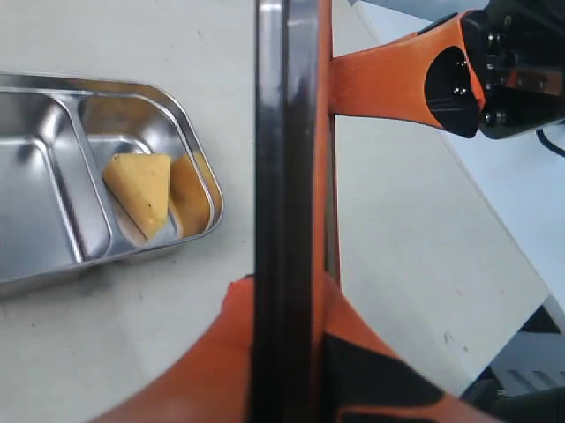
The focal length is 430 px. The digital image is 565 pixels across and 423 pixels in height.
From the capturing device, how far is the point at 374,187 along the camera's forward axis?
621 mm

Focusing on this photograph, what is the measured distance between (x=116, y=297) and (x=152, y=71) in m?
0.26

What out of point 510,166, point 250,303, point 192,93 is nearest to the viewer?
point 250,303

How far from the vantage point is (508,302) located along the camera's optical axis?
2.151ft

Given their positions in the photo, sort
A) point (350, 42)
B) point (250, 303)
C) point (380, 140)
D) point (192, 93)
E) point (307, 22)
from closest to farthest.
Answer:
point (307, 22) < point (250, 303) < point (192, 93) < point (380, 140) < point (350, 42)

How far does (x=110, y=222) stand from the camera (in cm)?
31.0

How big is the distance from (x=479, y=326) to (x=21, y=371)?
529 millimetres

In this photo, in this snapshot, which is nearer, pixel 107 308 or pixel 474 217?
pixel 107 308

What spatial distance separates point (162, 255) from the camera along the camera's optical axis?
1.193 ft

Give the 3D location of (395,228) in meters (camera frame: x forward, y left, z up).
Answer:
(0.595, -0.156, -0.050)

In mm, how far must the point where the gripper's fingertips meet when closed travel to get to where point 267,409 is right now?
46

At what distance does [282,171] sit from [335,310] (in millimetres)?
38

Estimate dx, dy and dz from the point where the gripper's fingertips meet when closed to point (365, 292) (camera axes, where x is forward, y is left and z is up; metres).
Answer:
(0.375, -0.093, -0.082)

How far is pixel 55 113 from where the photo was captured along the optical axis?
0.34 m

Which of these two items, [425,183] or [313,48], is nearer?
[313,48]

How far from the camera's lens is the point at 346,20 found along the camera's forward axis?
879 millimetres

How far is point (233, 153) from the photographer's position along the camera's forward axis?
491 millimetres

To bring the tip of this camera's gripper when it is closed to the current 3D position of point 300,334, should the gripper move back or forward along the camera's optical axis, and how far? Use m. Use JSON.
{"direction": "back", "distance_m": 0.046}

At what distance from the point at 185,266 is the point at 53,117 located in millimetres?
160

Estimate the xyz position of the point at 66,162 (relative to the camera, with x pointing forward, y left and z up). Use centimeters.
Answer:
(34.2, 16.7, 2.3)

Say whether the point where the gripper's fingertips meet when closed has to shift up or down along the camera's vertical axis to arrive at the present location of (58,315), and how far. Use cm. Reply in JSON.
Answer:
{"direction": "down", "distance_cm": 5.4}

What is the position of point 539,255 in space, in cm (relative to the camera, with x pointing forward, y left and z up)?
(80.7, -47.5, -11.6)

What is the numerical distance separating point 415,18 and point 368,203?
0.78m

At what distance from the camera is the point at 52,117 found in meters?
0.34

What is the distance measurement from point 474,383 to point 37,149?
52.5cm

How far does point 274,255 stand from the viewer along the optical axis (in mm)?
73

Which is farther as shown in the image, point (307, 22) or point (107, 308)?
point (107, 308)
